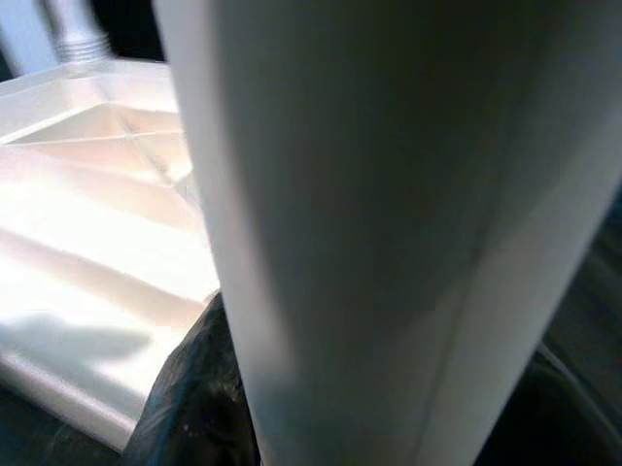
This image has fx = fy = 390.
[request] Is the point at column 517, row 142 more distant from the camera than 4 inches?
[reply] no
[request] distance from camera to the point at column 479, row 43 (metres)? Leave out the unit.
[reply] 0.038
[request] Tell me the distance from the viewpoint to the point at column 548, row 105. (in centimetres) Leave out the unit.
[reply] 4.5
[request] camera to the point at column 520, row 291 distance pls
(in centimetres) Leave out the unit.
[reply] 6.3
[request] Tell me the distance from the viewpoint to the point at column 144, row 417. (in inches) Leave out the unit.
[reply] 2.3
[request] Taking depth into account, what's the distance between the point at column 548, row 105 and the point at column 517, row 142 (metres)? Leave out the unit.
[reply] 0.006
